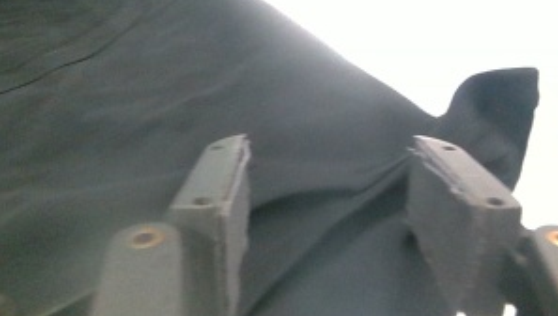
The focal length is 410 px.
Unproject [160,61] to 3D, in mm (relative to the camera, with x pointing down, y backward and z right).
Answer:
(-60, -253, -73)

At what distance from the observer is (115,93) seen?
237mm

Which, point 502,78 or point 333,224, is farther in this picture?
point 502,78

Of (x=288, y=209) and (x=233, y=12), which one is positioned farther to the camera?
(x=233, y=12)

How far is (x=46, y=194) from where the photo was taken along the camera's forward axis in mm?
192

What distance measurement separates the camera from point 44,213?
184 mm

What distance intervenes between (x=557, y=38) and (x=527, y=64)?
0.037 meters

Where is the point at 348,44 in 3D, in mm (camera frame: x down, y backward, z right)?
(-72, -255, 44)

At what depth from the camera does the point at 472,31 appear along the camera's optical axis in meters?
0.257

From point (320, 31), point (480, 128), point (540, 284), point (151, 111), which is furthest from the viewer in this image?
point (320, 31)

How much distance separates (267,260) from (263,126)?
0.238 ft

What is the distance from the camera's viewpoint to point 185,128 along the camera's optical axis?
0.712ft

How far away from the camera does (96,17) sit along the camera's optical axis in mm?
283

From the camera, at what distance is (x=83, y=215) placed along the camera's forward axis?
0.184 m

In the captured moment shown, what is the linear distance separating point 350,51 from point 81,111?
0.161 metres

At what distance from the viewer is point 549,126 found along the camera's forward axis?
20.7 cm

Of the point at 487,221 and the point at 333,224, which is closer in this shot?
the point at 487,221

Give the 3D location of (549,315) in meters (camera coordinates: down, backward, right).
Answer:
(0.021, -0.055, 0.037)

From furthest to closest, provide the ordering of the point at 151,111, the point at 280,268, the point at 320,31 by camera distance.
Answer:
the point at 320,31 > the point at 151,111 > the point at 280,268

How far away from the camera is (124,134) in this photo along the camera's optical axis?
8.56 inches

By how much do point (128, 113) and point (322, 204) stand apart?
0.395 ft
